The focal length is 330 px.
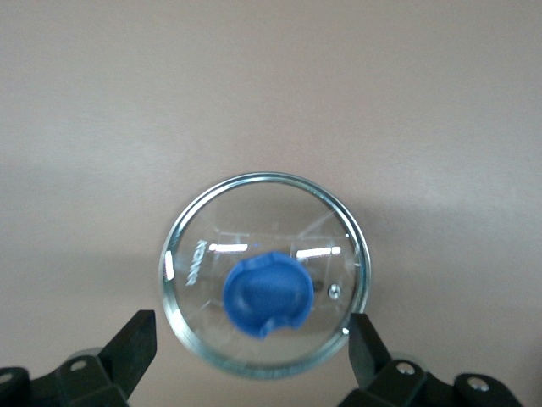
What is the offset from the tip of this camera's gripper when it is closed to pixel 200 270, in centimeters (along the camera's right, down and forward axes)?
(-5.0, -1.0, 10.7)

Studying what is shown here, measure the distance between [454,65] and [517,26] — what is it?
6.4cm

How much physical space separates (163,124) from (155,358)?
19.4cm

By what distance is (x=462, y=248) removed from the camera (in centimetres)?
28.6

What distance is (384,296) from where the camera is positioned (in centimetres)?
28.4

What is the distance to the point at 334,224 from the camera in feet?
0.907

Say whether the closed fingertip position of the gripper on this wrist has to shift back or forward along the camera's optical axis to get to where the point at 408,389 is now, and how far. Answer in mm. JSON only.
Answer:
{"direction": "back", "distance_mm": 69}

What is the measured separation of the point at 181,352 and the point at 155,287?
0.059m

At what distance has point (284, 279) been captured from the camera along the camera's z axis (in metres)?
0.222

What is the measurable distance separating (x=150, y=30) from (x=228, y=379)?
295mm

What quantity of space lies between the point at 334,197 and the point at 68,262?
225 mm

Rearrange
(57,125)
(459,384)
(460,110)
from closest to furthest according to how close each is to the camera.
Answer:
(459,384) < (57,125) < (460,110)

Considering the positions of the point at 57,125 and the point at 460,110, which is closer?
the point at 57,125

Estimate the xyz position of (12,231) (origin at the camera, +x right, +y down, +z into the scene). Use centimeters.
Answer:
(-20.9, 2.0, 26.0)

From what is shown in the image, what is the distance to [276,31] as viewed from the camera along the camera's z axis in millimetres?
266

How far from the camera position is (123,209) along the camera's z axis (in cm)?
26.5

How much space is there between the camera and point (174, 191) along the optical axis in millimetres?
267

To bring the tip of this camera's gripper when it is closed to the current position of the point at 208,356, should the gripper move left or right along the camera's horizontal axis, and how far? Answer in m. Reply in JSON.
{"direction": "left", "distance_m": 0.044}

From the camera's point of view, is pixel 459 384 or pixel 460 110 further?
pixel 460 110

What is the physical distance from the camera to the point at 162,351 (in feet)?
0.898

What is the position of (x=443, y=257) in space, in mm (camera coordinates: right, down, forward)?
(148, 44, 285)

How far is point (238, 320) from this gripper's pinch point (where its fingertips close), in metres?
0.058

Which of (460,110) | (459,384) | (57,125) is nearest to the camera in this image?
(459,384)

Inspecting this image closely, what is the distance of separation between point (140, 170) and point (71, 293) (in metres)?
0.116

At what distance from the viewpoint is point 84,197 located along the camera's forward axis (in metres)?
0.262

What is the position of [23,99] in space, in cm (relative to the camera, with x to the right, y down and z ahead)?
(-19.7, -8.4, 25.6)
